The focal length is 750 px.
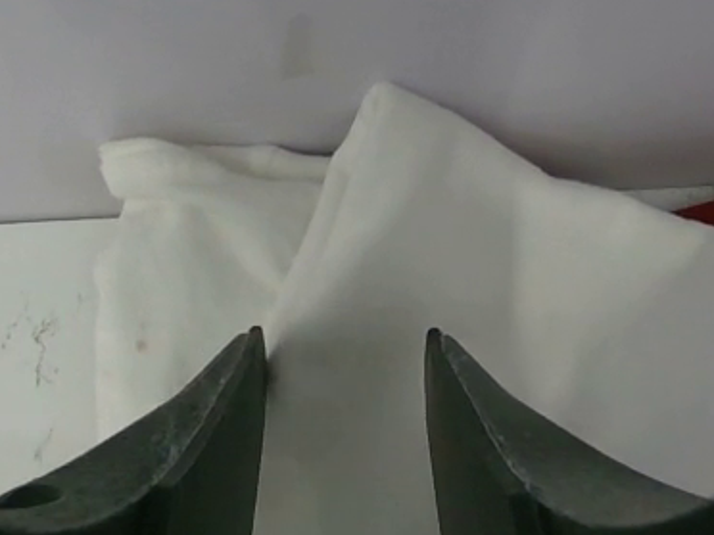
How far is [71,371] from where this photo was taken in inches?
8.16

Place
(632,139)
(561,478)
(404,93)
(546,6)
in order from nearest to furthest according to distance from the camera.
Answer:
(561,478) < (546,6) < (404,93) < (632,139)

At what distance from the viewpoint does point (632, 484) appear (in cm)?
7.7

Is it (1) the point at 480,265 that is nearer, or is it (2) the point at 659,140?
(1) the point at 480,265

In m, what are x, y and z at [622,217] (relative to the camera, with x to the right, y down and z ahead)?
(0.058, -0.011, 0.164)

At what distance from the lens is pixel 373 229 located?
0.154 meters

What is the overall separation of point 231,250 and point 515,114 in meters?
0.071

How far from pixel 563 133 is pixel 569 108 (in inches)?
0.51

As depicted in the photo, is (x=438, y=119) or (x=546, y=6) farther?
(x=438, y=119)

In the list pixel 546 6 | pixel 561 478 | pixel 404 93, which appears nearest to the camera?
pixel 561 478

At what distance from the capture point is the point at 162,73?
0.144 meters

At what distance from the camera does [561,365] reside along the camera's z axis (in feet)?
0.531

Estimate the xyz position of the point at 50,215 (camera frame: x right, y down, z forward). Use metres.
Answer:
(-0.089, -0.015, 0.216)

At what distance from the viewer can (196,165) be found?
169 millimetres

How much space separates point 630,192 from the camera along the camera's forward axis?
0.709ft

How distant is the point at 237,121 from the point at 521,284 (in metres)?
0.071

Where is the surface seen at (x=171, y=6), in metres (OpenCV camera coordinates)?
(-0.030, -0.043, 0.122)

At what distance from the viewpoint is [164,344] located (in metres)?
0.172

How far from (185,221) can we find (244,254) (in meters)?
0.015

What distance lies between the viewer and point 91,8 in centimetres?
12.2

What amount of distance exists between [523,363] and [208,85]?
0.088m

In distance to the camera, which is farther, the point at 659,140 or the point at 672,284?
the point at 659,140

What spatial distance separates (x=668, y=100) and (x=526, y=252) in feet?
0.149
